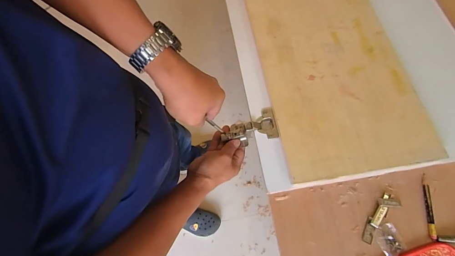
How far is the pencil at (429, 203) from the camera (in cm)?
43.0
